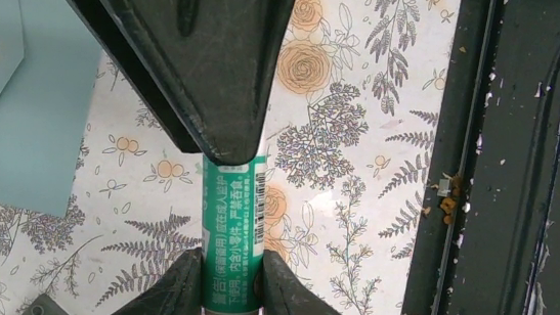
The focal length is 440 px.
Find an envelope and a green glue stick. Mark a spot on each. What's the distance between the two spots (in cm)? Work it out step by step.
Envelope: pixel (27, 49), depth ≈ 32.8 cm
Green glue stick: pixel (234, 184), depth ≈ 12.6 cm
Difference across the image ≈ 19.3 cm
Depth difference = 32.8 − 12.6 = 20.2 cm
Distance = √(difference across the image² + depth difference²) = √(19.3² + 20.2²) = 27.9 cm
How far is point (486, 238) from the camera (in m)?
0.333
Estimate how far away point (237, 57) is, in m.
0.104
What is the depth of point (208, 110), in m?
0.105
